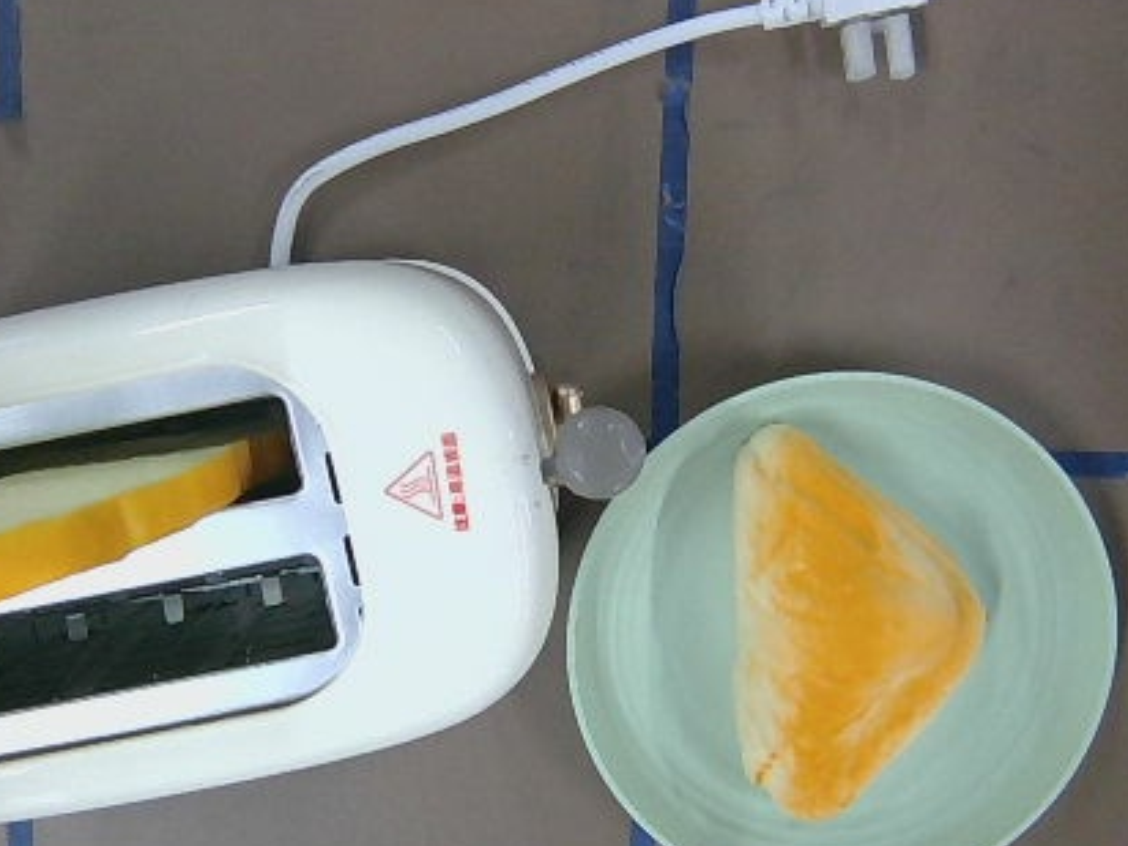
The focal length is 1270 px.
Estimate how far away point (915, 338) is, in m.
0.464
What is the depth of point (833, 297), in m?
0.462
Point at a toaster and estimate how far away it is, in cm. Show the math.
Position in the image: (351, 611)
Opposite edges: (86, 303), (184, 789)
Span in pixels = √((184 − 86)² + (789 − 303)²) = 496 px
Actual span ≈ 12.7 cm
Depth = focal length × actual span / span in pixels = 1270 × 12.7 / 496 = 32.5 cm
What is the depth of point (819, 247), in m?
0.460
